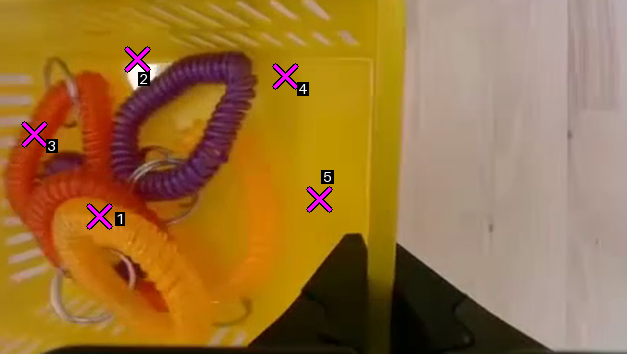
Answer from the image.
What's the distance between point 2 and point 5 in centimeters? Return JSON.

{"answer_cm": 8.6}

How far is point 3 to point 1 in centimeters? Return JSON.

{"answer_cm": 4.7}

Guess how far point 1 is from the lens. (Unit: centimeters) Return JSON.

{"answer_cm": 15.0}

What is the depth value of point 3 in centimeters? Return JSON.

{"answer_cm": 16.9}

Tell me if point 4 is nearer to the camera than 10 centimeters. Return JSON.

{"answer": false}

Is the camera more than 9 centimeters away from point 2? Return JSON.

{"answer": true}

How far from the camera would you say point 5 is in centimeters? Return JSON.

{"answer_cm": 16.8}

